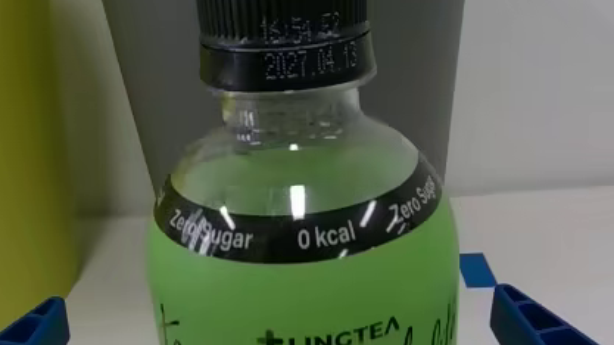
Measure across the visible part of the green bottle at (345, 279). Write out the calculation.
Actual size ≈ 5.6 cm
Edge pixels: (150, 279), (457, 279)
Size in pixels = 457 - 150 = 307 px
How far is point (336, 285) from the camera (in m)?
0.09
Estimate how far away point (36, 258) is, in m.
0.34
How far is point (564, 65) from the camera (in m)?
0.42
